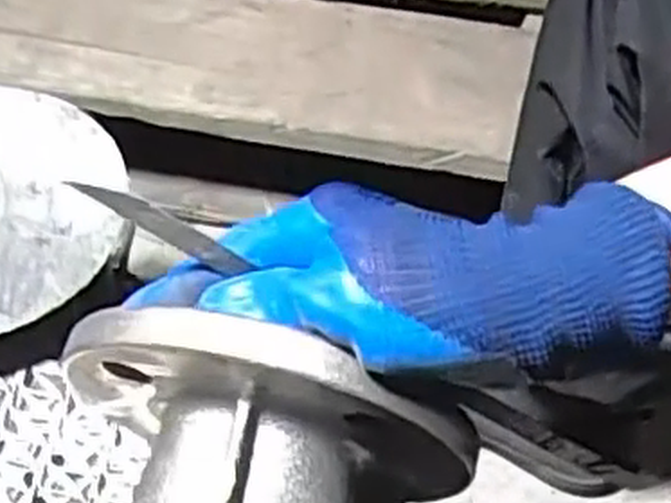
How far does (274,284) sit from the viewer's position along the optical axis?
32.3 cm

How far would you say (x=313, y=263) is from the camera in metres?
0.323

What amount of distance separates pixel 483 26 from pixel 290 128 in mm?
183

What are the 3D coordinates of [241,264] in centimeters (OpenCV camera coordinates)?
(-3.2, 0.5, 34.0)

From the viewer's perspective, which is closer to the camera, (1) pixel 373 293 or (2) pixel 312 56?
(1) pixel 373 293

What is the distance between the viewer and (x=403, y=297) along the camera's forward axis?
0.992 ft

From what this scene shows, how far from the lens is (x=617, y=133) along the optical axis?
437 mm

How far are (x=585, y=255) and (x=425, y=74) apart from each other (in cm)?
45.4

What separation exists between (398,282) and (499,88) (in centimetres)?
48.0

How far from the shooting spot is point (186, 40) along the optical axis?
0.748m

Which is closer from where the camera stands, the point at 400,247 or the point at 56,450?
the point at 400,247

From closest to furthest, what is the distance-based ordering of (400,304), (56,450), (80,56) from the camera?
(400,304)
(56,450)
(80,56)

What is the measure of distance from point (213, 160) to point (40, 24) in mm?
162

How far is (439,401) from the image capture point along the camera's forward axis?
0.335 meters

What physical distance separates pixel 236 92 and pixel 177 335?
1.399 ft

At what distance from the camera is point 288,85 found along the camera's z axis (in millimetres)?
728

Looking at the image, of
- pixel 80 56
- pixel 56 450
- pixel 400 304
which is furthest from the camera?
pixel 80 56

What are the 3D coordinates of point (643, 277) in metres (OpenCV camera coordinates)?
(0.092, 0.008, 0.304)

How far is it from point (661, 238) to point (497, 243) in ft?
0.159

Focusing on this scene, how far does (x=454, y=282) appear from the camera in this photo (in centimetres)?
30.4

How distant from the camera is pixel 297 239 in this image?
33.1 centimetres

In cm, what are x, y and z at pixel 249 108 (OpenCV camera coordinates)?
(-6.2, -10.2, 71.7)
